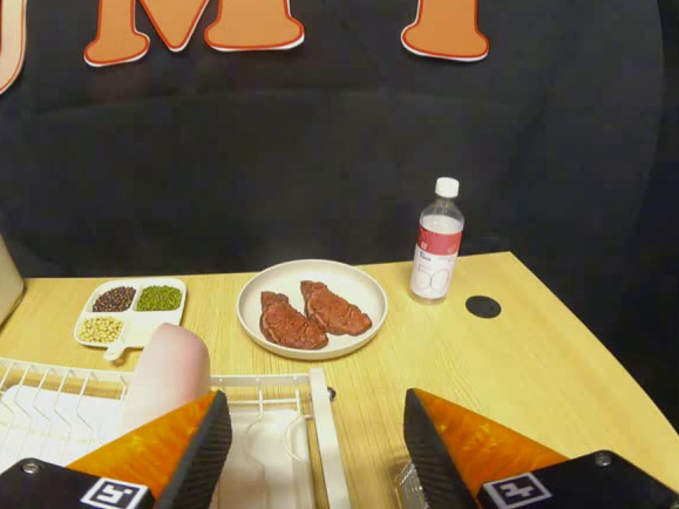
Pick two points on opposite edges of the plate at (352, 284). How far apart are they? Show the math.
True size ≈ 19.5 cm
Edge pixels: (237, 310), (386, 310)
Apparent size = 386 - 237 = 149 px
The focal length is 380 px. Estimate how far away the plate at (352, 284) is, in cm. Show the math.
Distance from the camera = focal length * true size / apparent size = 380 * 19.5 / 149 = 49.7 cm
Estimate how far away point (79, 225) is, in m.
0.613
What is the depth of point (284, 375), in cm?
30.9
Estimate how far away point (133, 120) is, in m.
0.526
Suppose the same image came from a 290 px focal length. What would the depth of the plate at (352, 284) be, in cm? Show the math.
Distance from the camera = focal length * true size / apparent size = 290 * 19.5 / 149 = 38.0 cm
